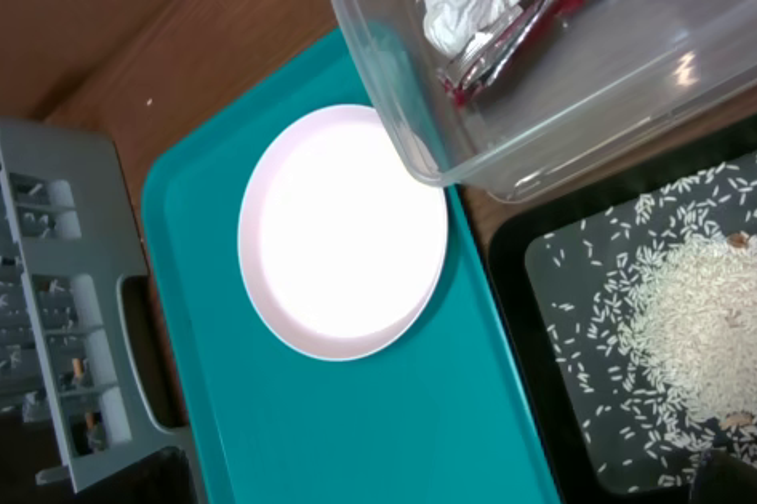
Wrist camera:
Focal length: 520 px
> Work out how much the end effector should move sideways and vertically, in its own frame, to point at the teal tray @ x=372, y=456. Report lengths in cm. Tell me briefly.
You'd move 5.2 cm to the left and 20.7 cm down.
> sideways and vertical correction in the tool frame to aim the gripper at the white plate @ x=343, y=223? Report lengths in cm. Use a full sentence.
The gripper should go 7.6 cm to the left and 5.0 cm down.
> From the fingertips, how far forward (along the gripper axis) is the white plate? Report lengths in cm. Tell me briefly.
The white plate: 30.9 cm.
